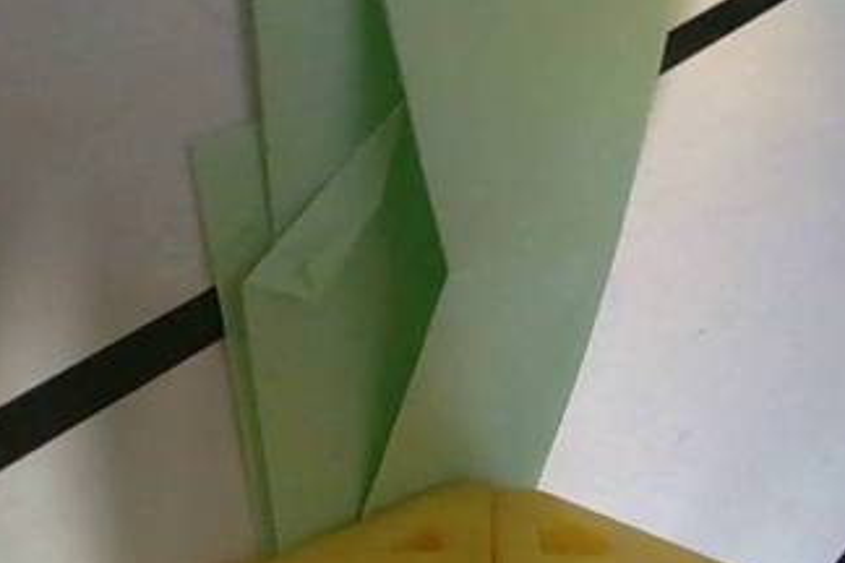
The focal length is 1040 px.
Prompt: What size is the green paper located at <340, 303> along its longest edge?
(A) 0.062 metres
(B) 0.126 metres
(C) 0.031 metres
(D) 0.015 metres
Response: C

